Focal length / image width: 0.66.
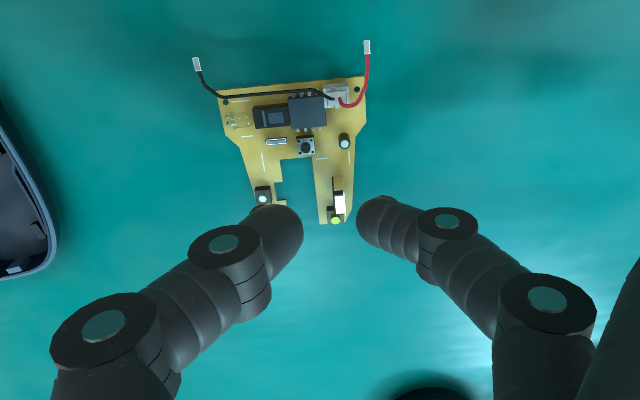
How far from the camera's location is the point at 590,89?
142 millimetres

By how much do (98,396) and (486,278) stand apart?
0.261 ft

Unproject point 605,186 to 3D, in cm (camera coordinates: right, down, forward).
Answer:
(10.7, -0.5, 16.0)

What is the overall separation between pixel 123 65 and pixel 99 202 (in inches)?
2.18

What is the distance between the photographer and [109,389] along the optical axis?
0.074m

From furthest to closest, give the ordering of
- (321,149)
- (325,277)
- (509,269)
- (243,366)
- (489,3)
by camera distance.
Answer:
(243,366)
(325,277)
(321,149)
(489,3)
(509,269)

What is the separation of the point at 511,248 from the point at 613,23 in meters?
0.086

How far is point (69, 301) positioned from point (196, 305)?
0.125 meters

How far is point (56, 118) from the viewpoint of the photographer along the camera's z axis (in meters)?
0.147

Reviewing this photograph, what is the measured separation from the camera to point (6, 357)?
0.679 feet

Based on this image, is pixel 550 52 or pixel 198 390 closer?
pixel 550 52

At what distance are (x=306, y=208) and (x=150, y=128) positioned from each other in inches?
2.48

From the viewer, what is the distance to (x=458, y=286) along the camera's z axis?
0.329 feet

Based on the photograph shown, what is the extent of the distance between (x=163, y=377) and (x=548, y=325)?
0.079 metres

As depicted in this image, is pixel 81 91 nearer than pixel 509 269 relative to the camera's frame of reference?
No

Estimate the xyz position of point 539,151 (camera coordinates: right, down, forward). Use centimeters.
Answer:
(7.9, -1.7, 15.3)

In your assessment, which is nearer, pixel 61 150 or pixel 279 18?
pixel 279 18

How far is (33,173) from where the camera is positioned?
5.86 inches

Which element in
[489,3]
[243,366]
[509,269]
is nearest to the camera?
[509,269]

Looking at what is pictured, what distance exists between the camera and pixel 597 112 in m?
0.146

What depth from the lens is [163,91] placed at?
14.2 centimetres

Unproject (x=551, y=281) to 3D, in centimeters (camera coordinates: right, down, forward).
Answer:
(4.9, 1.7, 9.0)

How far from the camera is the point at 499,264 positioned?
0.097 meters
